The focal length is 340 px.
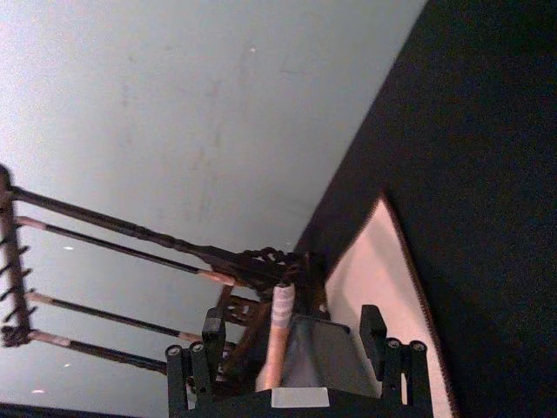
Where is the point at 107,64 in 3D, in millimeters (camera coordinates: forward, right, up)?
(399, -199, 171)

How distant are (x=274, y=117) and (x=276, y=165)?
6.8 cm

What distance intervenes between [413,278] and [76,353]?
2.835 ft

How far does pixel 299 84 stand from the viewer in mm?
405

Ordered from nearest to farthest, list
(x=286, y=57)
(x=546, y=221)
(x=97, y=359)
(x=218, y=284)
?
(x=546, y=221) < (x=286, y=57) < (x=218, y=284) < (x=97, y=359)

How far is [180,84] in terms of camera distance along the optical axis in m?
0.412

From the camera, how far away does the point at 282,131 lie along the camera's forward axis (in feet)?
1.452

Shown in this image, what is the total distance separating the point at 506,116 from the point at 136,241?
53.8 cm

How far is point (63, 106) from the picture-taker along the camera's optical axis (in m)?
0.433

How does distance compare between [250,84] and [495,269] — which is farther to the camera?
[250,84]

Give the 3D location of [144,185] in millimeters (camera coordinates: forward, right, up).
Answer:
(502, -193, 36)

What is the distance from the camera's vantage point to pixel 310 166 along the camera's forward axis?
0.471m

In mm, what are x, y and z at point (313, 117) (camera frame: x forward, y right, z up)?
(429, 47, 116)

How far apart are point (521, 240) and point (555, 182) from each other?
30 millimetres

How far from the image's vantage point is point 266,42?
0.379 metres

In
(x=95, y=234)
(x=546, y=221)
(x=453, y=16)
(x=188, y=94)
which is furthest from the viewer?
(x=95, y=234)

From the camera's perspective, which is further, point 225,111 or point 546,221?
point 225,111

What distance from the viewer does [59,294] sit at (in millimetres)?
668

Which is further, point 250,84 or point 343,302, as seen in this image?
point 250,84

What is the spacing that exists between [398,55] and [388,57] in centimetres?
1.3

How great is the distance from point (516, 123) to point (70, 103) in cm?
47.0

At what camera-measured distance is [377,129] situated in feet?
1.229

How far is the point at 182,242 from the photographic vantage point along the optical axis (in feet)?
1.139
